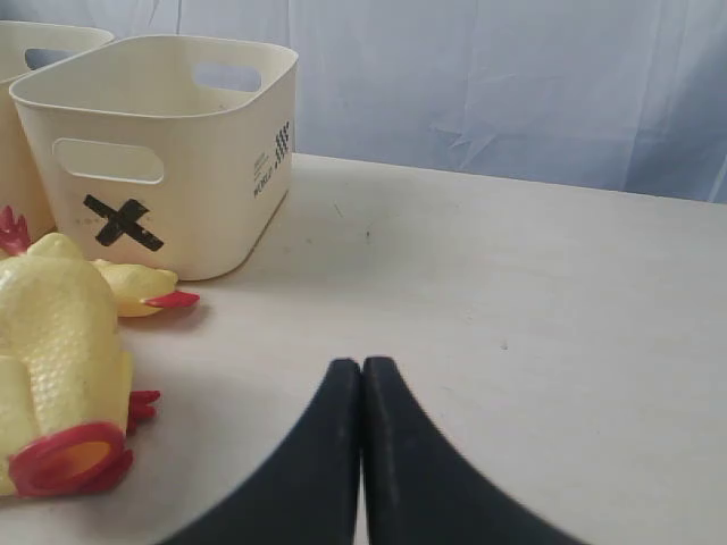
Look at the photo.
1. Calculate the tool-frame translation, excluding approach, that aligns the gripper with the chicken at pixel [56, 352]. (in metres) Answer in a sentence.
In gripper coordinates, pointing the fingers straight at the chicken at pixel [56, 352] calls for a shift of 0.147 m to the left and 0.072 m down.
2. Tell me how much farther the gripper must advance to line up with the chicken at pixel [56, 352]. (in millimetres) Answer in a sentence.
The approach depth from the fingertips to the chicken at pixel [56, 352] is about 142 mm.
